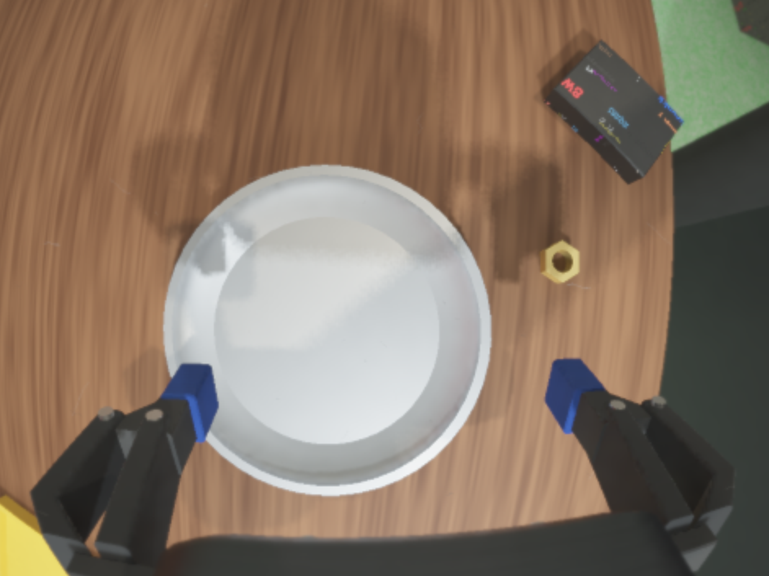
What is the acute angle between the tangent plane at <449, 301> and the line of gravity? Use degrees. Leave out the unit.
66
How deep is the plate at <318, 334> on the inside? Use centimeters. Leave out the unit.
1.2
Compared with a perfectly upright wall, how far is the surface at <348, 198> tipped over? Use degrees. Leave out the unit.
62
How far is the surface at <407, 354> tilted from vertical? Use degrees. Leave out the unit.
90
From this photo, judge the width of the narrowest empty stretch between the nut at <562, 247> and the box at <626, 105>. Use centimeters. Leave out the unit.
4.8
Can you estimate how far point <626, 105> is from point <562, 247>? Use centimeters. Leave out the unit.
7.7
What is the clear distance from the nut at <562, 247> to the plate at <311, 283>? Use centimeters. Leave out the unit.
3.1
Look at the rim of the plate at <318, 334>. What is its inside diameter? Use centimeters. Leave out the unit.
13.3
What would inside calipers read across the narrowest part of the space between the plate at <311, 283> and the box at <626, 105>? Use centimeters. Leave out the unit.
8.0
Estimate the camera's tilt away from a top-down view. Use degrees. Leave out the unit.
1
